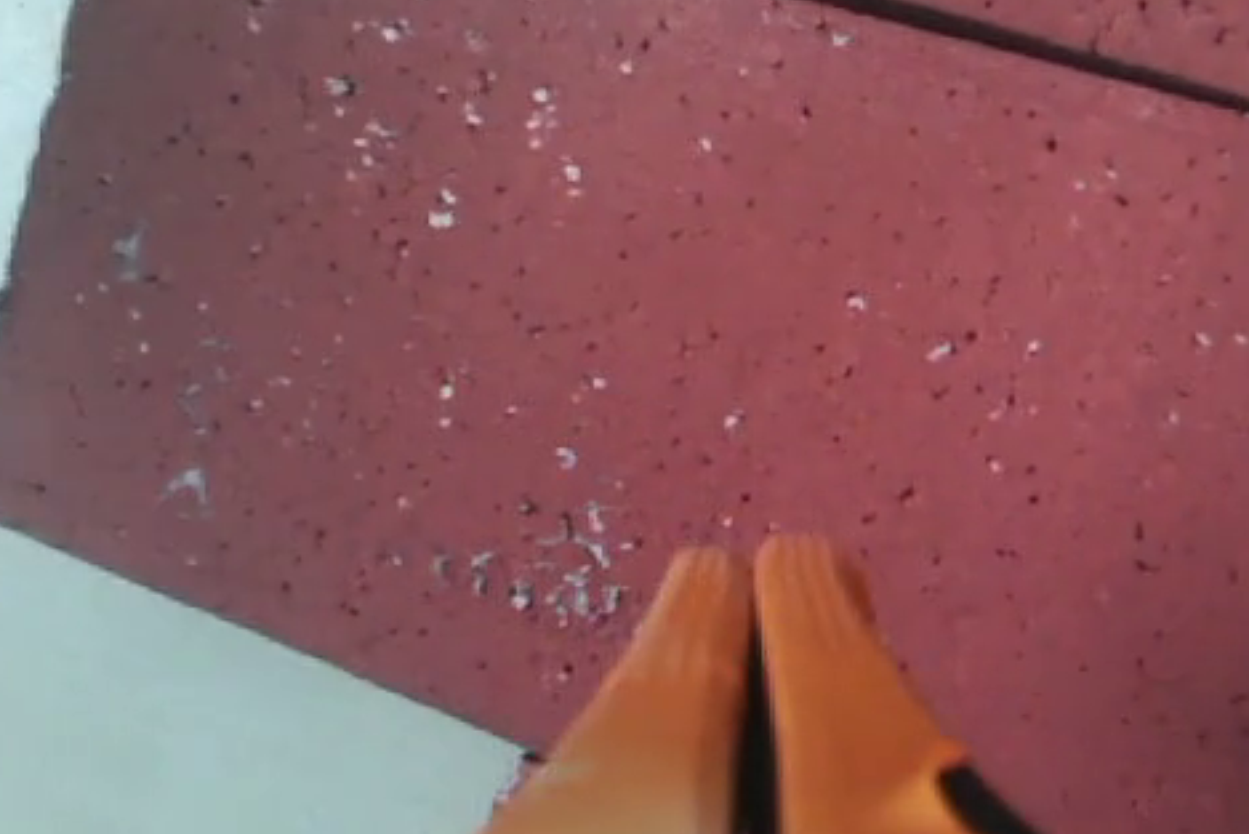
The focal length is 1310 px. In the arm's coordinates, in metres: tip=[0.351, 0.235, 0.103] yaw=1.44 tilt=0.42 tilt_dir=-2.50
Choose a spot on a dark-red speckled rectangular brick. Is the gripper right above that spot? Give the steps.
Dark-red speckled rectangular brick: pixel (470, 265)
Where the gripper would land: (896, 497)
Gap right in the picture ≈ -0.067 m
Gap up in the picture ≈ 0.031 m
Picture right, in the arm's axes = (cos(yaw), sin(yaw)) = (cos(1.44), sin(1.44)) = (0.130, 0.991)
Picture up, in the arm's axes = (-sin(yaw), cos(yaw)) = (-0.991, 0.130)
Move = gap right × picture right + gap up × picture up = -0.067 × (0.130, 0.991) + 0.031 × (-0.991, 0.130) = (-0.039, -0.062) m
Target = tip + move = (0.351, 0.235) + (-0.039, -0.062) = (0.312, 0.173) m
Length of the move = √((-0.039)² + (-0.062)²) = 0.073 m
Lined up (within 0.02 m)? 0.073 ≥ 0.02, so no
